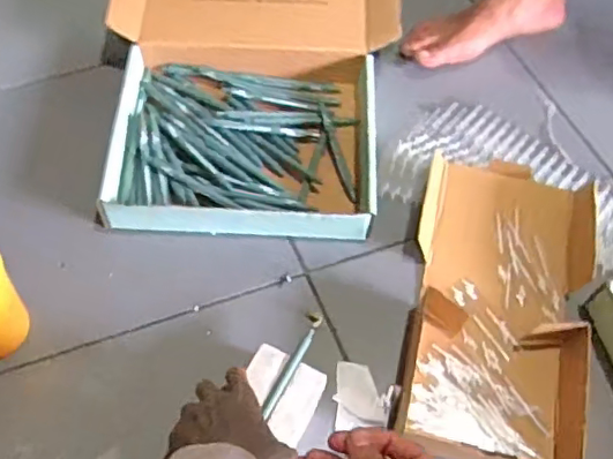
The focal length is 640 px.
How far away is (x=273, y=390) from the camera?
1.958 ft

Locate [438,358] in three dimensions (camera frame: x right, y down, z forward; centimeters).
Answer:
(13.3, 13.2, 66.3)

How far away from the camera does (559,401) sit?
63.5 centimetres

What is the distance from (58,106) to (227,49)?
226 millimetres

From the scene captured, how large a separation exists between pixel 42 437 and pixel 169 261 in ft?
0.748

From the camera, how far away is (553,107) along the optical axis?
0.853 meters

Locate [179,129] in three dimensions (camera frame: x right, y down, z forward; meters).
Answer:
(-0.153, -0.119, 0.771)

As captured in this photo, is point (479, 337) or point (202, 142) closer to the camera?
point (479, 337)

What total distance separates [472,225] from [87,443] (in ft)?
1.551

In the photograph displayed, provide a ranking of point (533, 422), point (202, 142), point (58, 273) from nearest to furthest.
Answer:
point (533, 422) → point (58, 273) → point (202, 142)

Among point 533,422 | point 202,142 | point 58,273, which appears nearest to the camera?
point 533,422

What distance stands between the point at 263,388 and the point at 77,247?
11.00 inches

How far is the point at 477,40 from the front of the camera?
0.857 meters

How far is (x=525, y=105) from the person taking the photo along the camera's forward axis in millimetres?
853

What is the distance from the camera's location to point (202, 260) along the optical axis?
2.356ft

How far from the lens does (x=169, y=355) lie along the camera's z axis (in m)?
0.646

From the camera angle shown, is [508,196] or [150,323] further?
[508,196]

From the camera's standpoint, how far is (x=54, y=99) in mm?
796

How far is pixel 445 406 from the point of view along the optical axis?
637 millimetres

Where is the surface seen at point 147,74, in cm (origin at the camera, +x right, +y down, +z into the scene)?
(-20.3, -19.6, 81.7)

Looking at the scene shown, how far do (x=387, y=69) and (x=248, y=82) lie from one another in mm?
190

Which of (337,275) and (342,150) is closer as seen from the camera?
(337,275)

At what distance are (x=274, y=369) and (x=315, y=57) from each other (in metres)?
0.421
